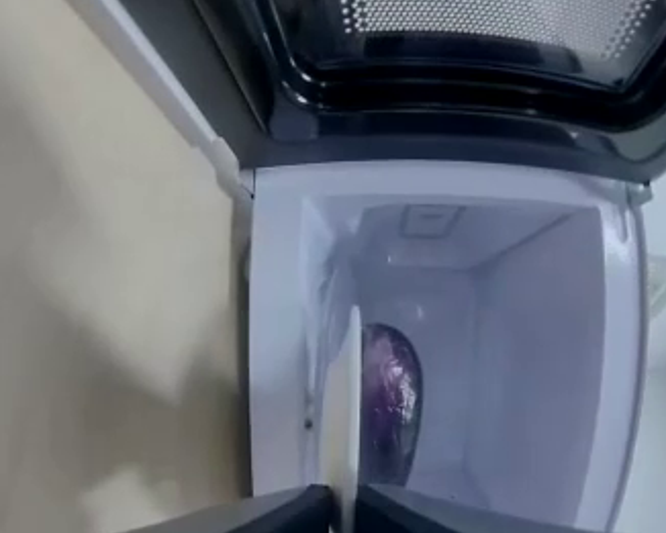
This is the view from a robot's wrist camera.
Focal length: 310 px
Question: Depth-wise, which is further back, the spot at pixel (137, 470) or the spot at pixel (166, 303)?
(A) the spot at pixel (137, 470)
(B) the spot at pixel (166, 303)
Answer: B

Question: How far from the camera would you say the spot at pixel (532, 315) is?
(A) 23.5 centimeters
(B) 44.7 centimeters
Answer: A

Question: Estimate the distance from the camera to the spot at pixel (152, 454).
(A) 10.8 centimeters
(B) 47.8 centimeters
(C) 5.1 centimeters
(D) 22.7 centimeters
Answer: A

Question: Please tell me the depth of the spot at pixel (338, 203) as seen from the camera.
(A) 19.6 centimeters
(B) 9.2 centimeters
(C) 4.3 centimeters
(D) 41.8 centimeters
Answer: A

